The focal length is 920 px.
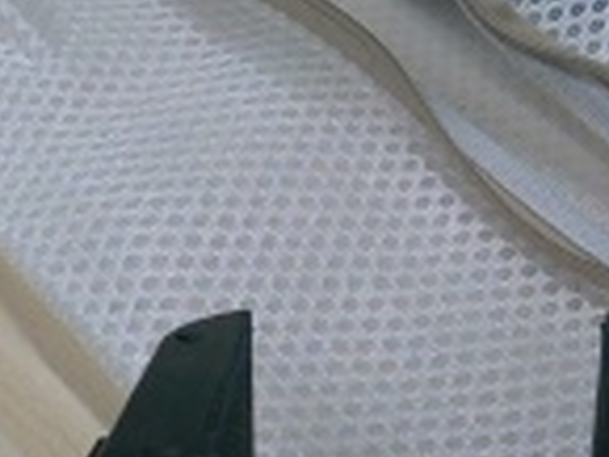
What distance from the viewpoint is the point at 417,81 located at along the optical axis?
0.602 feet

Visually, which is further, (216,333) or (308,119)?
(308,119)

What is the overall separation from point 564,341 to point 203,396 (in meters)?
0.084

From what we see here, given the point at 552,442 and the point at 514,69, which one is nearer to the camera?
the point at 552,442

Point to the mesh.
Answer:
[468, 345]

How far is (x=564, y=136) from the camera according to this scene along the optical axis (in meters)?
0.174

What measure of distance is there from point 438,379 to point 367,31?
0.252ft

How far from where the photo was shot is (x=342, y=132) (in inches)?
6.97

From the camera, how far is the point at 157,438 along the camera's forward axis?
74 millimetres

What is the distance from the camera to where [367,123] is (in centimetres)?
17.8

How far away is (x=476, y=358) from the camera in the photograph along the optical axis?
0.478 ft

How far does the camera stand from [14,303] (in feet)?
0.549

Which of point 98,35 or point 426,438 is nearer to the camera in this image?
point 426,438

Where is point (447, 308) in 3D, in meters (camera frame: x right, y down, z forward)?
(0.024, 0.014, 0.152)

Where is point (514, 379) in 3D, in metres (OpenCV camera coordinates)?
(0.034, 0.024, 0.143)

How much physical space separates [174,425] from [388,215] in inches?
3.71

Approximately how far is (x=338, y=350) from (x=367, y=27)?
3.01 inches

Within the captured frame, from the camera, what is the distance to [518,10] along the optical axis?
181 mm
